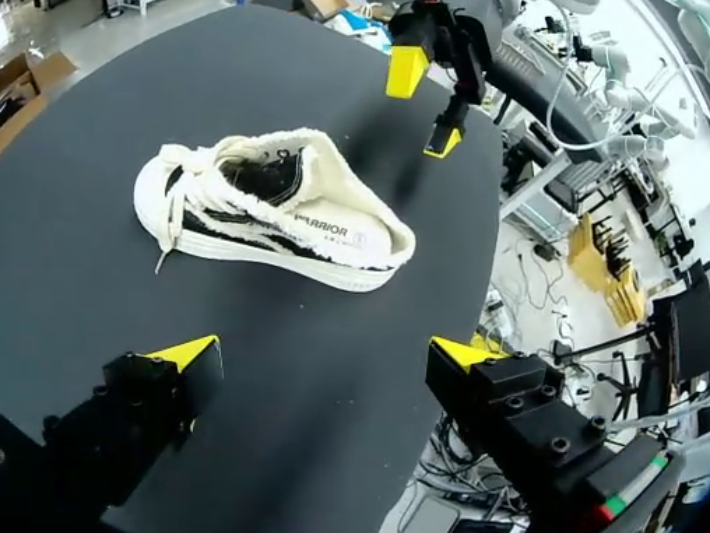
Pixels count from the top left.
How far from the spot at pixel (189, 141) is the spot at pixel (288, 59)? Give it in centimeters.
24.8
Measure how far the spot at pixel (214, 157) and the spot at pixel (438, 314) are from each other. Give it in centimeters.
25.8
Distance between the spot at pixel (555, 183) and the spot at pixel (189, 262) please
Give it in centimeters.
179.6
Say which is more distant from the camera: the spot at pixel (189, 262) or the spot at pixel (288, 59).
spot at pixel (288, 59)
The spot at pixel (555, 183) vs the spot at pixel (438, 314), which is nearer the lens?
spot at pixel (438, 314)
